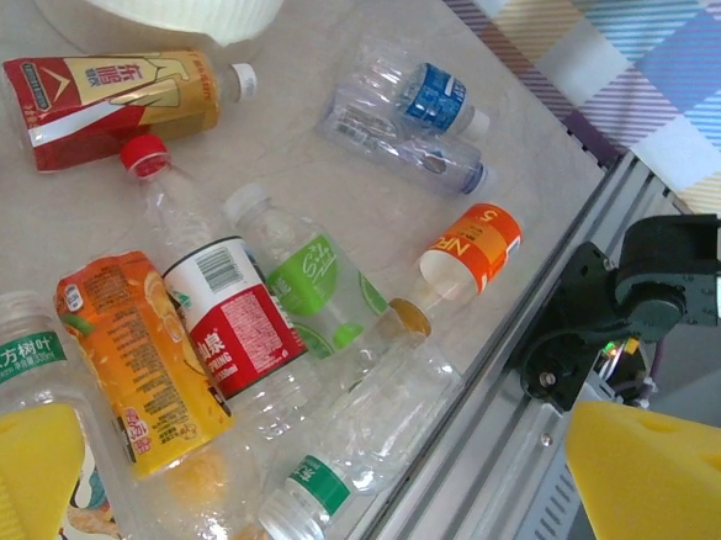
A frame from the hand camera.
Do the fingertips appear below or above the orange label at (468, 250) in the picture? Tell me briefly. The fingertips appear below the orange label at (468, 250) in the picture.
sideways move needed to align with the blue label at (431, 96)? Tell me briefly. 10.8 centimeters right, more or less.
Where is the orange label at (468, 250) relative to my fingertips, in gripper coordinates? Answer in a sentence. The fingertips will meet the orange label at (468, 250) after a gripper-frame move of 12.3 centimeters right, 10.6 centimeters down and 28.8 centimeters forward.
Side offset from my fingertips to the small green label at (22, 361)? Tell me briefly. Approximately 16.0 centimeters left.
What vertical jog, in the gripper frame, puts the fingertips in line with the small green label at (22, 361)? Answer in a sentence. The gripper's vertical error to the small green label at (22, 361), expressed in its own frame, is 9.7 centimeters down.
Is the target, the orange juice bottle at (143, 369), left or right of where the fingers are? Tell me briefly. Left, no doubt.
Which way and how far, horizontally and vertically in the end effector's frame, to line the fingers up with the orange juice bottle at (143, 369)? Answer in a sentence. The gripper should go 9.9 centimeters left and 10.8 centimeters down.
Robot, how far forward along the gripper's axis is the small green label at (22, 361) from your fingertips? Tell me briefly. Still 13.7 centimeters.
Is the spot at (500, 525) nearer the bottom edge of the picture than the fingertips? Yes.
